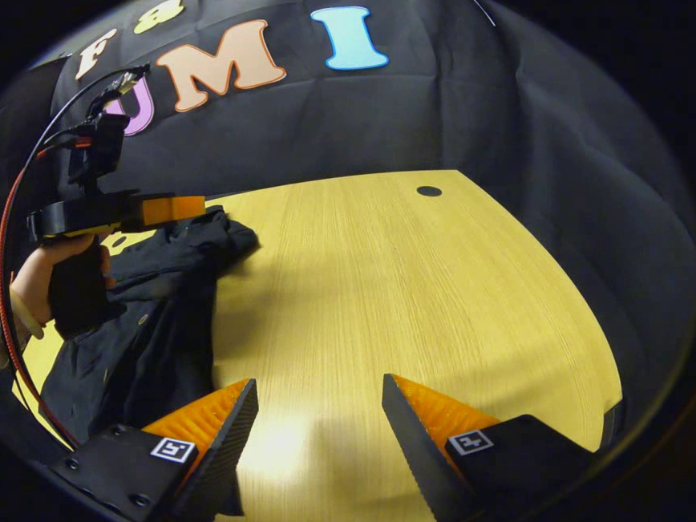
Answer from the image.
front-most of the spot at pixel [423, 382], the spot at pixel [373, 439] ... the spot at pixel [373, 439]
3D dist the spot at pixel [423, 382] to the spot at pixel [495, 313] ... 13.5 centimeters
excess range of the spot at pixel [168, 276] relative to the spot at pixel [471, 430] ... 26.8 centimeters
distance to the spot at pixel [519, 184] minus distance to the spot at pixel [495, 313] ... 48.2 centimeters
est. distance the spot at pixel [229, 295] to the spot at pixel [373, 439] ... 28.3 centimeters
